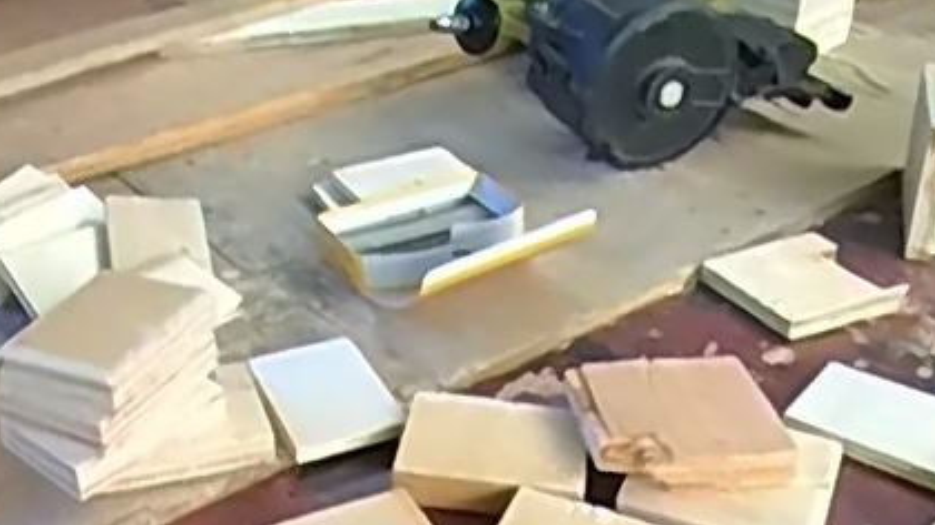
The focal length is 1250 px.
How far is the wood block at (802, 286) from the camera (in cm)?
75.8
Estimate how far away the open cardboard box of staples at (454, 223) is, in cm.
82.3
